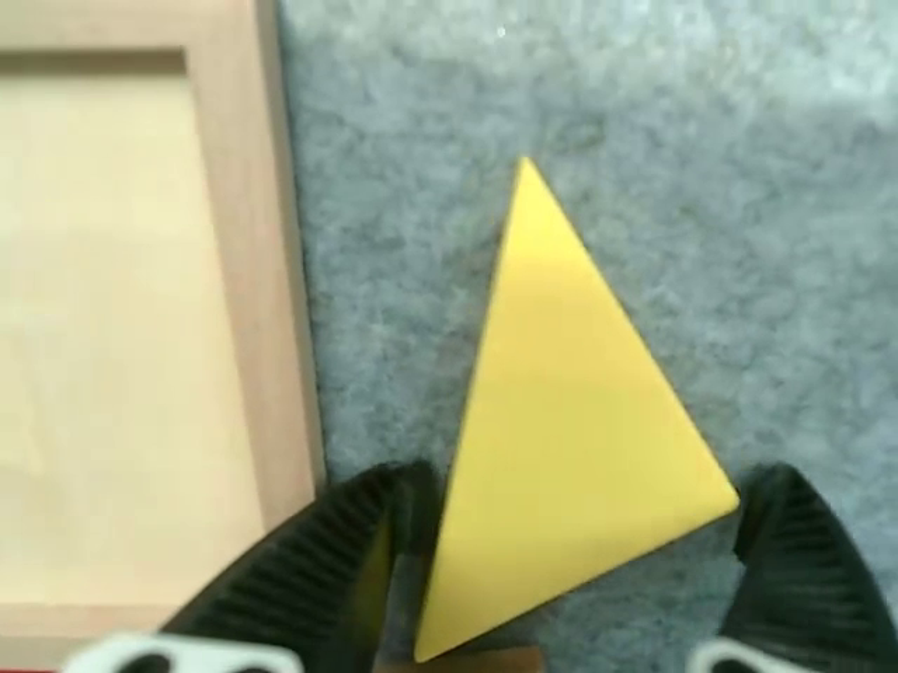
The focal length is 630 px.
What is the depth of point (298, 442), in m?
0.10
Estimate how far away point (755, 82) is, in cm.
9.0
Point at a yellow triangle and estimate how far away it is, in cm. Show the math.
Position in the image: (584, 468)
Edge pixels: (468, 408), (714, 461)
Span in the image = √((714 − 468)² + (461 − 408)²) = 252 px
Actual span ≈ 4.0 cm
Depth = focal length × actual span ÷ span in the image = 630 × 4.0 ÷ 252 = 10.0 cm
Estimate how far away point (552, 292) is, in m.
0.10
